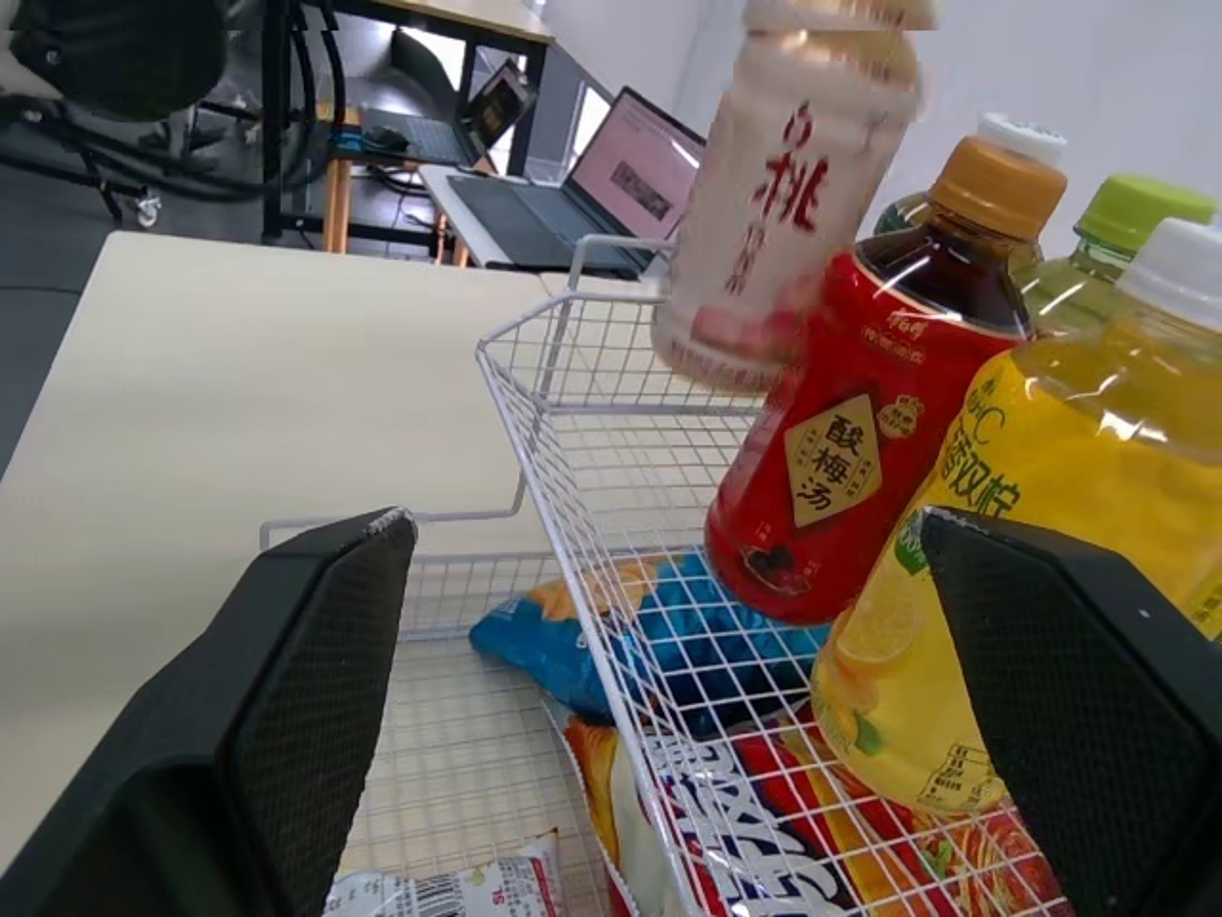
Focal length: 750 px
> With a horizontal ruler's zero at the left edge of the photo, which has the smaller reading, the gold-brown cap at (1007,191) or the laptop at (631,182)?
Options: the laptop | the gold-brown cap
the laptop
> If the image's left-right axis were reversed, which side of the gold-brown cap at (1007,191) would the laptop at (631,182) be on: right or left?
Options: left | right
right
